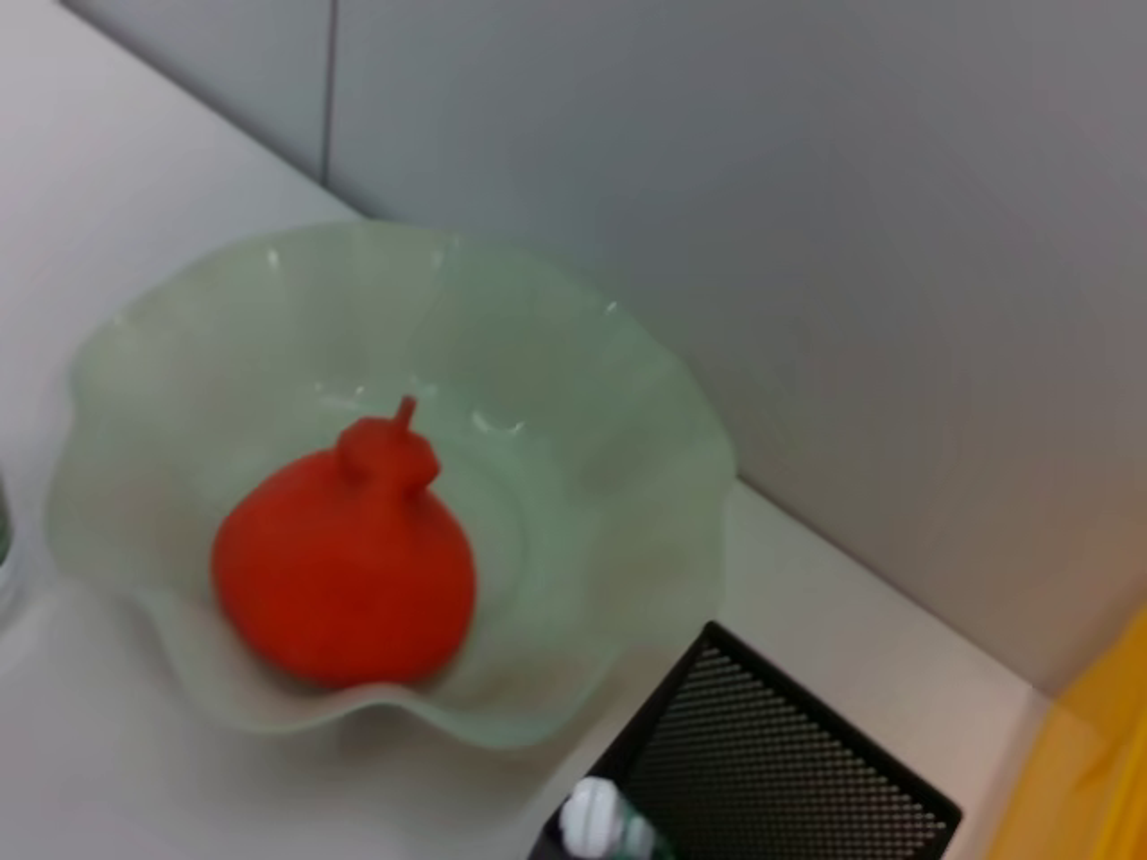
The plate width? 8.3 inches
